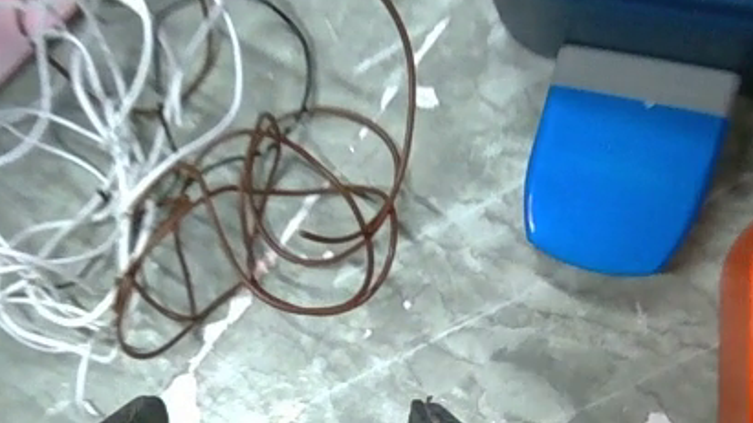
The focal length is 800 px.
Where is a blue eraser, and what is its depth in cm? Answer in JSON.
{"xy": [634, 121], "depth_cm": 19.1}
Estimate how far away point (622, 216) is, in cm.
19.3
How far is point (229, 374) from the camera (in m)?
0.26
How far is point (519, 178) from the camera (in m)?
0.22
